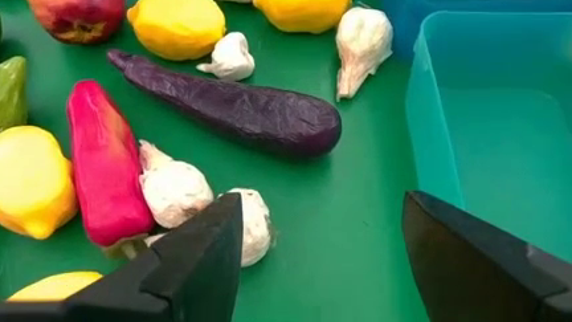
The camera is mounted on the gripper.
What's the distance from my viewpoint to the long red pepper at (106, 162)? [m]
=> 0.241
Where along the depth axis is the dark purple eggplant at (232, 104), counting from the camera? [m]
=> 0.267
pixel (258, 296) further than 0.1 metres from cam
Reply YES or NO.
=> YES
